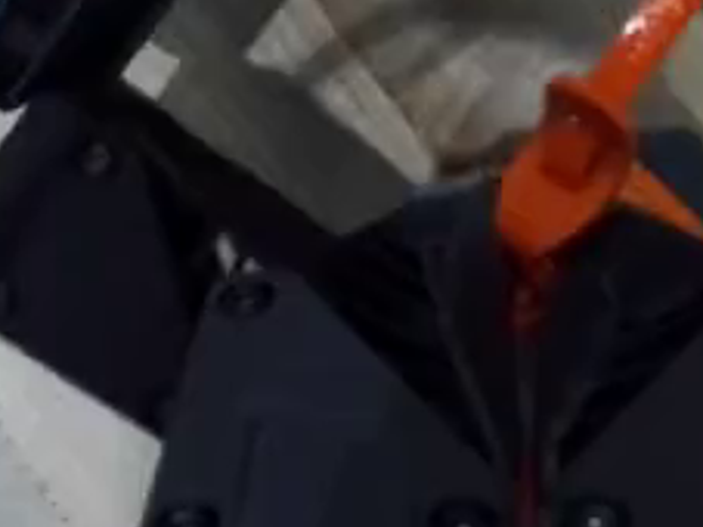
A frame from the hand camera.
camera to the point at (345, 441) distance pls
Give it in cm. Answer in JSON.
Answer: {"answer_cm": 14}
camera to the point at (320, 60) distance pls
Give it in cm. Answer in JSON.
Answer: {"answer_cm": 29}
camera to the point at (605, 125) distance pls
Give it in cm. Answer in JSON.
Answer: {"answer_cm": 17}
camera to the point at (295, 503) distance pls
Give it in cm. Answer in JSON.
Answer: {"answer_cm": 14}
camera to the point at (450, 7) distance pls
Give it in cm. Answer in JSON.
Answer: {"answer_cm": 28}
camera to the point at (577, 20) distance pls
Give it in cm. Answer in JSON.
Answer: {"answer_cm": 27}
